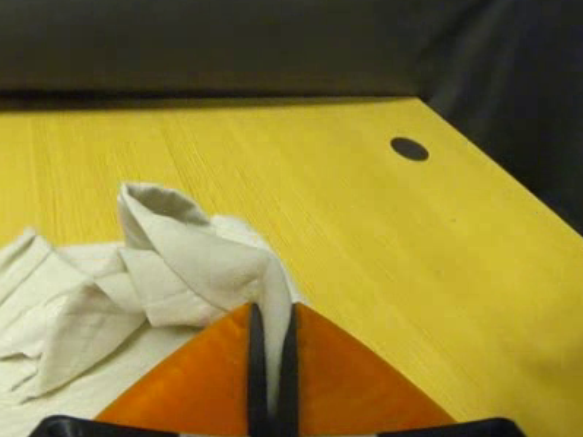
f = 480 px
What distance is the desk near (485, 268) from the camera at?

Approx. 417 millimeters.

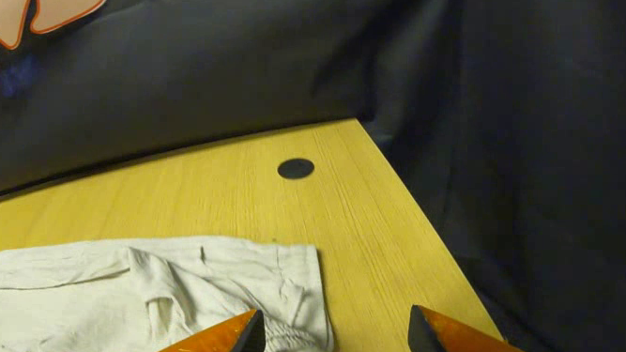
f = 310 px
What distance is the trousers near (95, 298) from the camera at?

Approx. 261 millimeters.

